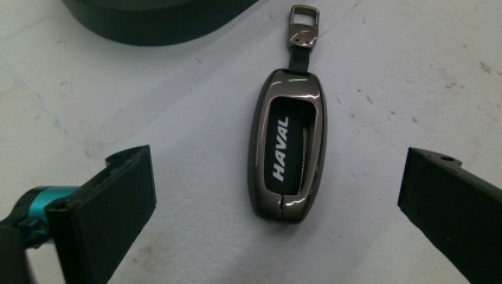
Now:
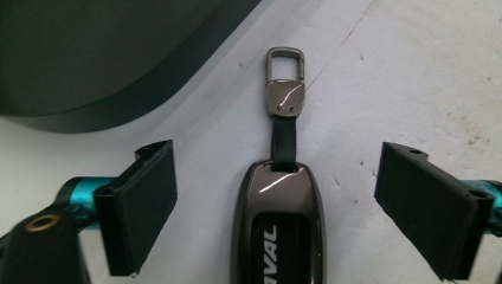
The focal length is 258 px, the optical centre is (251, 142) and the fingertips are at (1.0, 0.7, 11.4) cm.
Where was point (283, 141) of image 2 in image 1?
[298, 60]
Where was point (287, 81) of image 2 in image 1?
[304, 25]
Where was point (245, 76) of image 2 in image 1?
[273, 23]
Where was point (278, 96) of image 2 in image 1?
[297, 32]
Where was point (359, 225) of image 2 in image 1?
[354, 132]
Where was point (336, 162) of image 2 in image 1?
[339, 87]
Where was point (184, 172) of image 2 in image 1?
[218, 80]
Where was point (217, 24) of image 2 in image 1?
out of view
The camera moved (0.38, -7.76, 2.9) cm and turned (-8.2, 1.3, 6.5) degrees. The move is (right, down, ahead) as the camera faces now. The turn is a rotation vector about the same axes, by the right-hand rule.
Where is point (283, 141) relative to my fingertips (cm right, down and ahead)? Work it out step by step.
In image 1: (298, 60)
Lens distortion: small
Corrected for the turn = (298, 60) rotated by (8.2, -1.3, -6.5) degrees = (282, 13)
Shift in y = 13 - 141 = -128 px
Pixels from centre = 13 - 142 = -129 px
Depth = (focal length * move down - pixels from centre * move ahead) / shift = (258 * (-7.76) - (-129) * 2.9) / (-128) = (-2002.08 - (-374.1)) / (-128) = -1627.98 / (-128) = 12.7 cm
Right of the camera = (x - centre x) * depth / focal length = (283 - 251) * 12.7 / 258 = 1.6 cm
Down from the camera = (y - centre y) * depth / focal length = (141 - 142) * 12.7 / 258 = 0.0 cm
From the fingertips = (right, down, depth) - fingertips = (1.6, 0.0, 12.7) - (1.0, 0.7, 11.4) = (0.6, -0.7, 1.3) cm
If I closed now, would that point be between the fingertips? no
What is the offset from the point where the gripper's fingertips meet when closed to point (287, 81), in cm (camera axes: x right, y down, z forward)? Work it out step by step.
In image 1: (304, 25)
Lens distortion: small
Corrected for the turn = (304, 25) rotated by (8.2, -1.3, -6.5) degrees = (285, -28)
Shift in y = -28 - 81 = -109 px
Pixels from centre = -28 - 142 = -170 px
Depth = (focal length * move down - pixels from centre * move ahead) / shift = (258 * (-7.76) - (-170) * 2.9) / (-109) = (-2002.08 - (-493)) / (-109) = -1509.08 / (-109) = 13.8 cm
Right of the camera = (x - centre x) * depth / focal length = (287 - 251) * 13.8 / 258 = 1.9 cm
Down from the camera = (y - centre y) * depth / focal length = (81 - 142) * 13.8 / 258 = -3.3 cm
From the fingertips = (right, down, depth) - fingertips = (1.9, -3.3, 13.8) - (1.0, 0.7, 11.4) = (0.9, -4.0, 2.4) cm
If I closed now, would that point be between the fingertips? no
